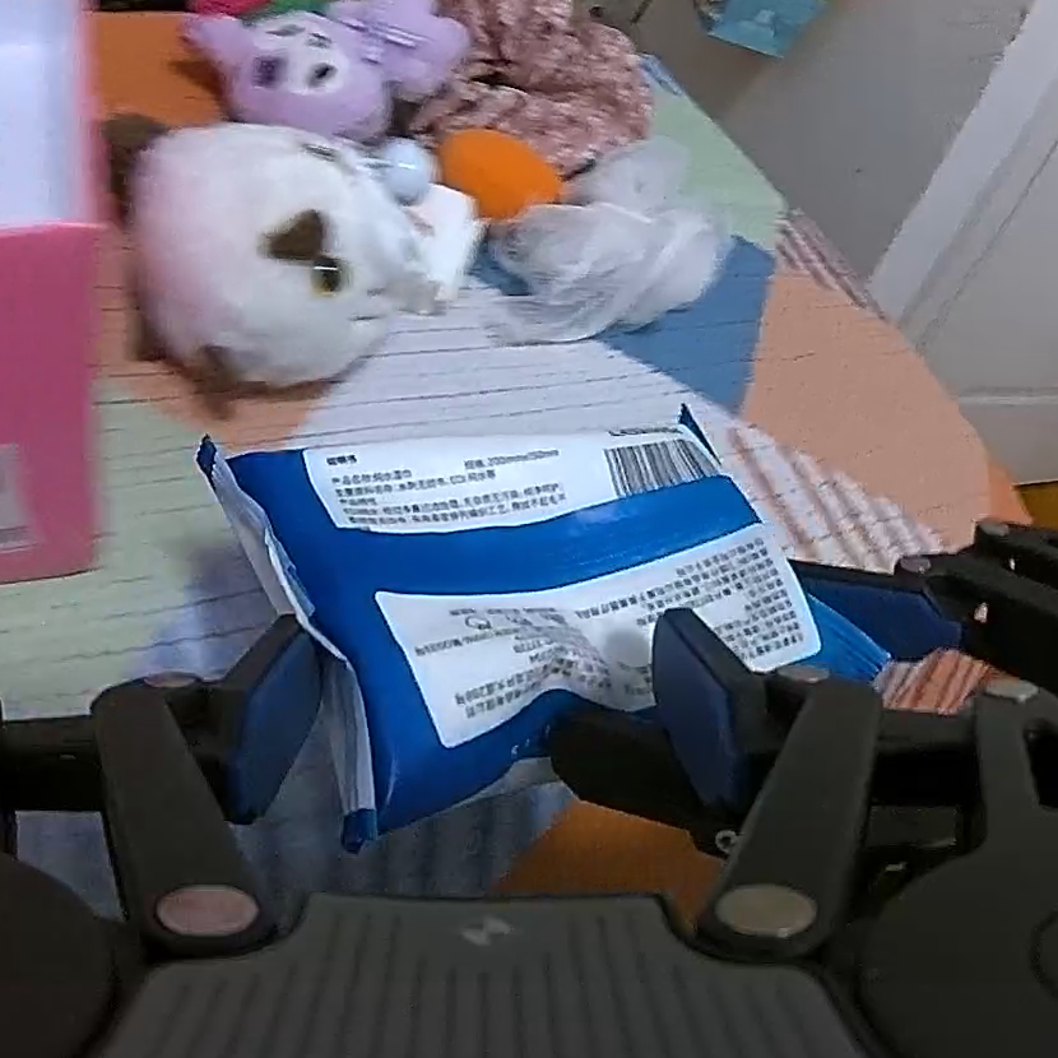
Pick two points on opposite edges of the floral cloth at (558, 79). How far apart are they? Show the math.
Physical size: about 8.0 cm
Endpoints: (465, 53), (650, 106)
Size in the image = sqrt((650 - 465)^2 + (106 - 53)^2) = 192 px
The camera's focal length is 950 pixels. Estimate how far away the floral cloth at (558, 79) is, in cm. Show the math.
Distance from the camera = focal length * physical size / size in the image = 950 * 8.0 / 192 = 39.6 cm
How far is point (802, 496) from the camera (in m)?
0.31
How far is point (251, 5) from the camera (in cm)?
36.7
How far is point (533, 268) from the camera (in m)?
0.32
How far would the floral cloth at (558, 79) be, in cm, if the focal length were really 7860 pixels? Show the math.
Distance from the camera = focal length * physical size / size in the image = 7860 * 8.0 / 192 = 327.5 cm
